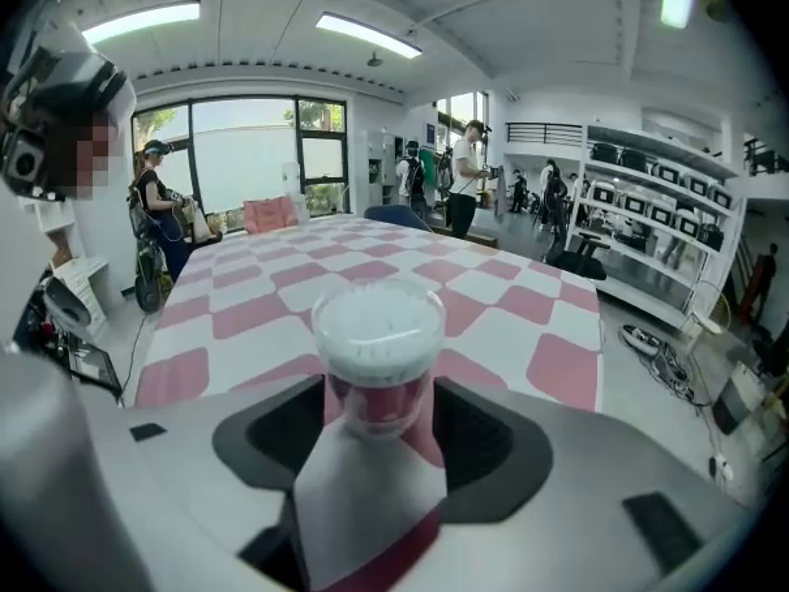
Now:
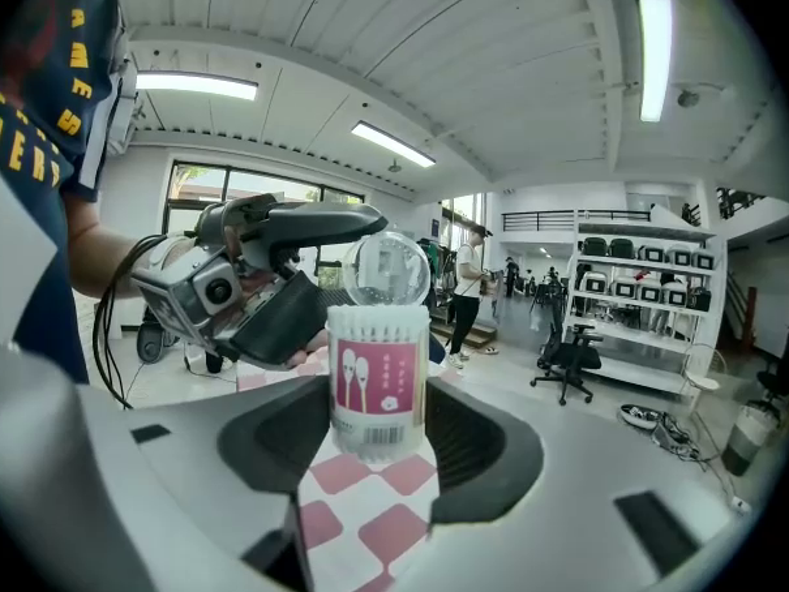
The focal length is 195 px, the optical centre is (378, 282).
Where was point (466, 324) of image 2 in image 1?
[463, 223]
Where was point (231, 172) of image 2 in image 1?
[194, 105]
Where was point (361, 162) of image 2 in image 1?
[337, 62]
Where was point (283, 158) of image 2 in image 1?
[247, 75]
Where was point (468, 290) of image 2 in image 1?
[466, 188]
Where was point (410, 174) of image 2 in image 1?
[394, 69]
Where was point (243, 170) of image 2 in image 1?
[205, 99]
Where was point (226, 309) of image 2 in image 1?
moved
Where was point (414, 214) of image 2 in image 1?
[405, 118]
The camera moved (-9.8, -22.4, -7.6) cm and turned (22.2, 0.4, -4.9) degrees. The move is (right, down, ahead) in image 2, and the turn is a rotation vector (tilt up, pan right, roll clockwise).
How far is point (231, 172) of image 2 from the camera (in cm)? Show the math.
Match in image 1: (194, 105)
Lens distortion: too large to triangulate
Depth by eye ≈ 263.5 cm
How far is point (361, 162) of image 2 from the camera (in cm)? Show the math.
Match in image 1: (337, 62)
Lens distortion: too large to triangulate
Depth by eye ≈ 322.3 cm
